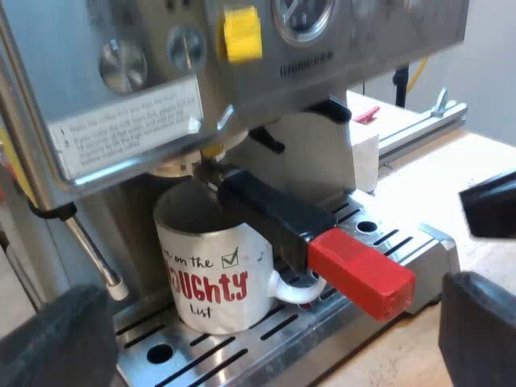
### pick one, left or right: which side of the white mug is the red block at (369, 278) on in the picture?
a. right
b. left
a

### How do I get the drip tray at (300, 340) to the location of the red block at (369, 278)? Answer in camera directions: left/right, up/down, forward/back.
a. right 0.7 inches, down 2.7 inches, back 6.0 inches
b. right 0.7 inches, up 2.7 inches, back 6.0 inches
b

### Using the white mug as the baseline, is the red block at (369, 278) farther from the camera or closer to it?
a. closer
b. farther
a

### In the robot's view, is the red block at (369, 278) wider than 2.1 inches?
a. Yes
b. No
b

